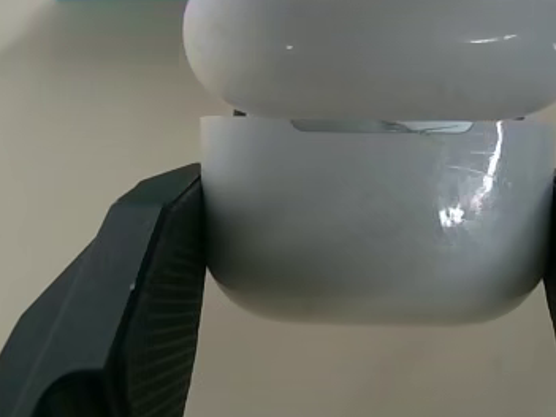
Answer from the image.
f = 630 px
From the viewpoint of this photo, the white case near (x=379, y=232) is 82 millimetres away.
From the viewpoint of this photo, the point at (x=380, y=103) is 78 millimetres away.
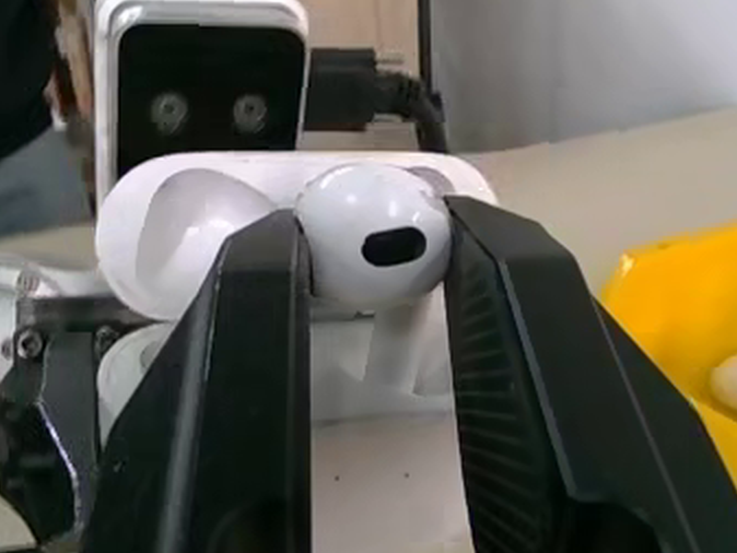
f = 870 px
From the viewpoint of this photo, the point at (x=103, y=77) is 182 millimetres away.
From the viewpoint of this photo, the earbuds near (x=377, y=241) is 95 millimetres away.
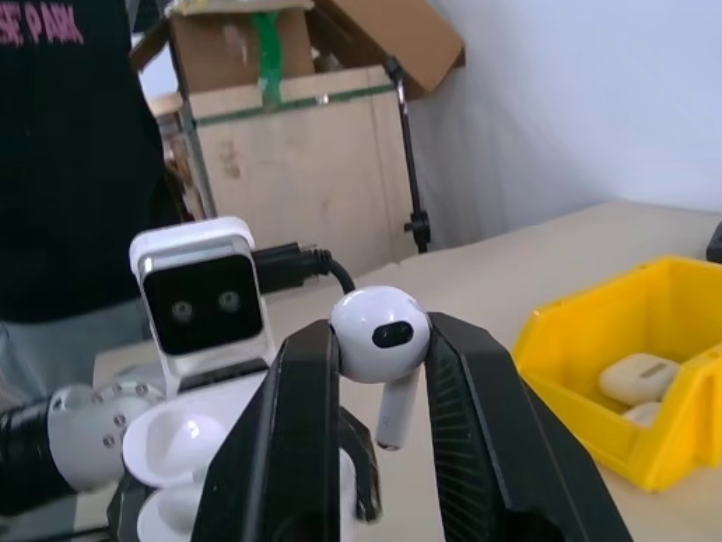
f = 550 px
From the viewpoint of this photo, the point at (x=66, y=290) is 878 millimetres away.
From the viewpoint of this photo, the earbud near (x=382, y=346) is 96 millimetres away.
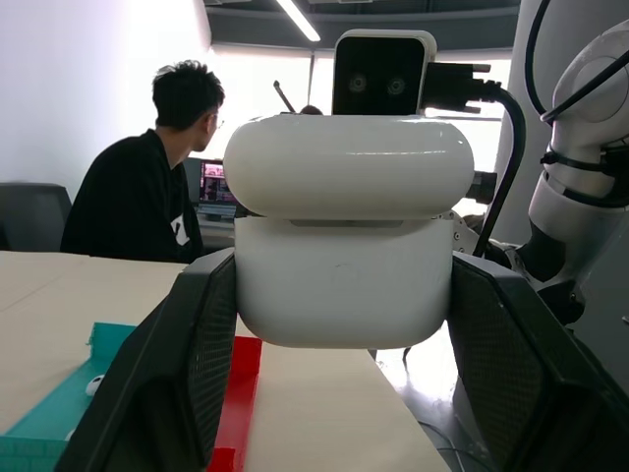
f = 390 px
From the viewpoint of this photo, the person near (x=148, y=188) is 929 millimetres away.
From the viewpoint of this photo, the point at (x=394, y=101) is 183 millimetres away.
